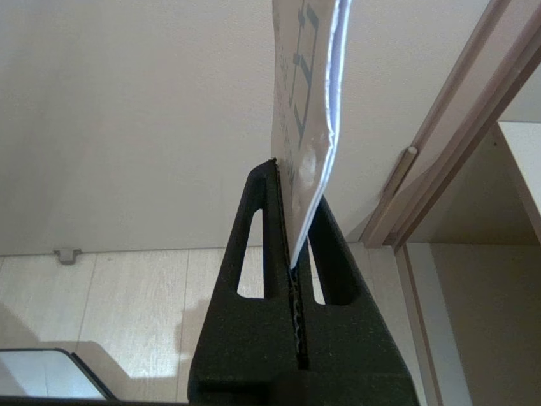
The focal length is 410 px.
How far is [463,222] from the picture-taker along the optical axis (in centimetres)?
76.0

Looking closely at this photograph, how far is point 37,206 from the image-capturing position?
0.661 meters

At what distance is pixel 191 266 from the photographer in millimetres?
800

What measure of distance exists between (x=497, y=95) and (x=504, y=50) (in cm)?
6.7

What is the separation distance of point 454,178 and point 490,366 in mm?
330

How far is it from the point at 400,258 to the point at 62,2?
72.2 cm

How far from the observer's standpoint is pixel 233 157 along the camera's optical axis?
23.56 inches

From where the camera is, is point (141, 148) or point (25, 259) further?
point (25, 259)

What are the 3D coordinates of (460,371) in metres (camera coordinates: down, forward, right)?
(0.280, 0.705, 0.314)

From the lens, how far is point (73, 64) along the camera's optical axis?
0.439 meters

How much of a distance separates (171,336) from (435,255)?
1.713 feet

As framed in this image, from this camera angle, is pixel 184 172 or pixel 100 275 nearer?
pixel 184 172

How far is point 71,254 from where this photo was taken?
0.786m

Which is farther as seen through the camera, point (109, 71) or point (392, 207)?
point (392, 207)

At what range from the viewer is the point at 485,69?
19.26 inches

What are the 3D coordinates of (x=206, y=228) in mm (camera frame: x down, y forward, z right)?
(48, 764, -123)

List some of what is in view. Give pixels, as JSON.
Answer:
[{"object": "sign", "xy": [307, 95]}]

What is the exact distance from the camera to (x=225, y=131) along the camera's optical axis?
21.67 inches
